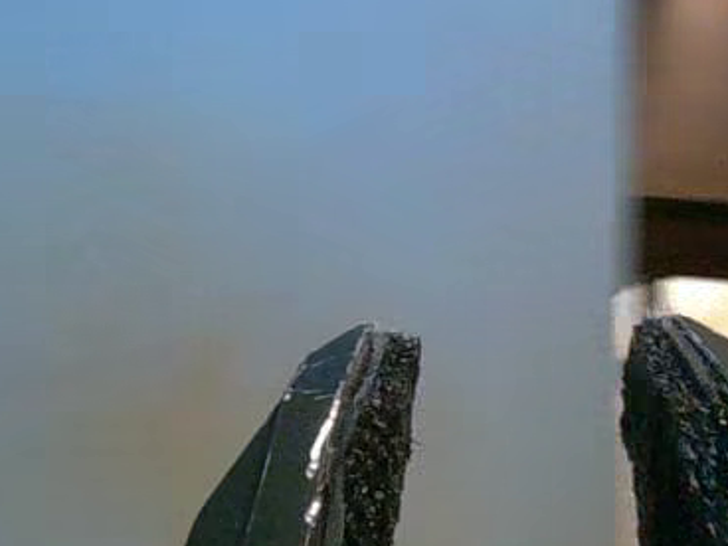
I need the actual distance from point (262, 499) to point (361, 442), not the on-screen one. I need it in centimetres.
1.2 cm.
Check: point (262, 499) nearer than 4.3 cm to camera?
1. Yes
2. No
2. No
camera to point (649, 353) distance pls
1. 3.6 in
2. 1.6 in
1. 3.6 in
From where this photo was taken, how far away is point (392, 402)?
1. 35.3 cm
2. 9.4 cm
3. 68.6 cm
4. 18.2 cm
2. 9.4 cm
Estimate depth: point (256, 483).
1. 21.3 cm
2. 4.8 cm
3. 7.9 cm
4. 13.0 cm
3. 7.9 cm
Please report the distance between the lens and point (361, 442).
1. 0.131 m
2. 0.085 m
2. 0.085 m
